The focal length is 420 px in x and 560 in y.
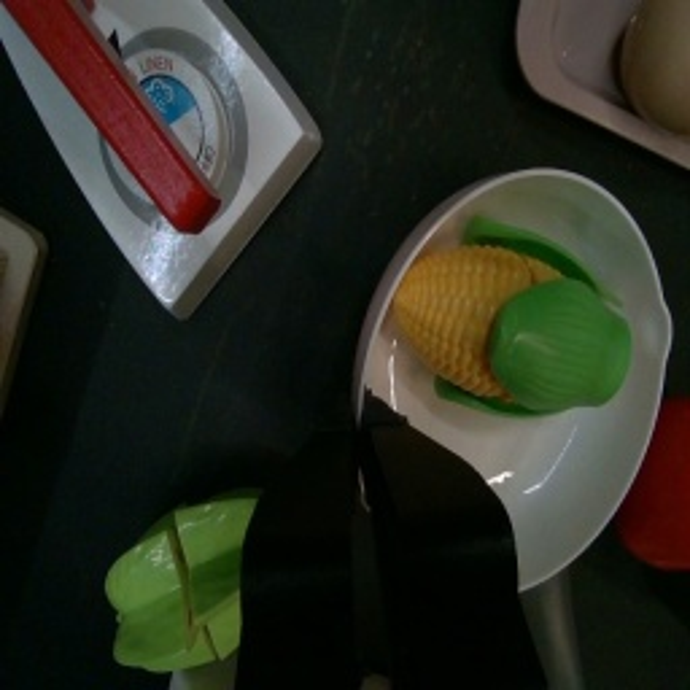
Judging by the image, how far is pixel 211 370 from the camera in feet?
0.568

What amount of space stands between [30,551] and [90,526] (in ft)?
0.092

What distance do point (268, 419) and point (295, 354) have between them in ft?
0.080

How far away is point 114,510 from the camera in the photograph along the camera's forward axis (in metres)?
0.183

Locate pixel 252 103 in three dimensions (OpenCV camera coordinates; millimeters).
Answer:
(-30, -58, 133)

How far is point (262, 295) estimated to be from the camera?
0.553 feet

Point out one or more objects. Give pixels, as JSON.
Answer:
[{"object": "pan", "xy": [615, 273]}, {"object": "toy iron", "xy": [163, 138]}, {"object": "green vegetable", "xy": [567, 349]}, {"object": "corn cob", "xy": [456, 311]}]

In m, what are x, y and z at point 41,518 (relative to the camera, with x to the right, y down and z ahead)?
(-0.132, 0.056, 0.182)

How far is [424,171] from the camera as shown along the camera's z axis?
163 millimetres

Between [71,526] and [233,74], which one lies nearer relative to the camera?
[233,74]

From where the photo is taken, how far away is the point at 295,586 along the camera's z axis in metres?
0.070

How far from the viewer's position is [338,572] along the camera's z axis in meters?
0.070

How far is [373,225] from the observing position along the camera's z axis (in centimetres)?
16.6

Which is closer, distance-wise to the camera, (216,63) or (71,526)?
(216,63)

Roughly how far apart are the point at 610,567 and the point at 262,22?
240 millimetres

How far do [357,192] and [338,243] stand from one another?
0.016 metres

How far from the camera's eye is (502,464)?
0.173 m
